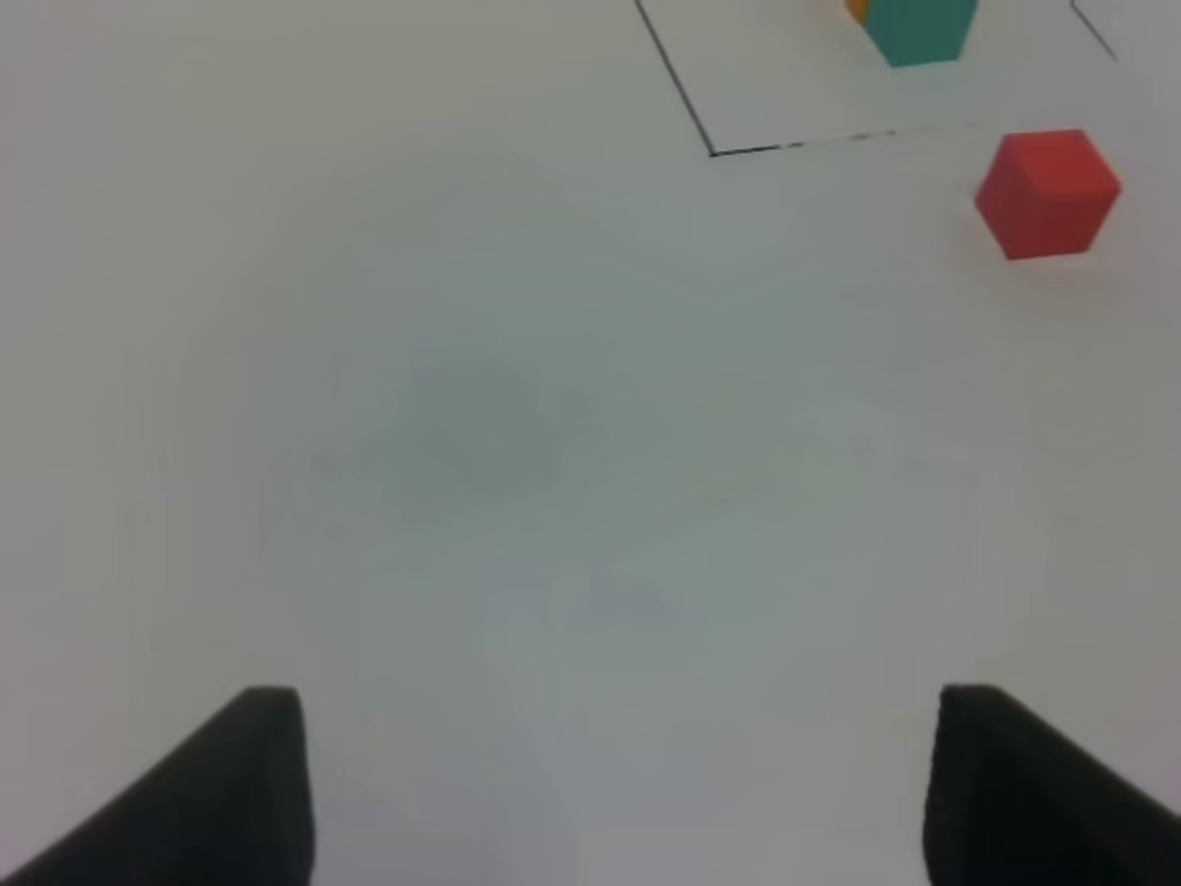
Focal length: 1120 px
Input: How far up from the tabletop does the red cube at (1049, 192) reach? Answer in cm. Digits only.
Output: 3.9
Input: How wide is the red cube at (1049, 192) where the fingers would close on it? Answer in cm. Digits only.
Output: 5.9
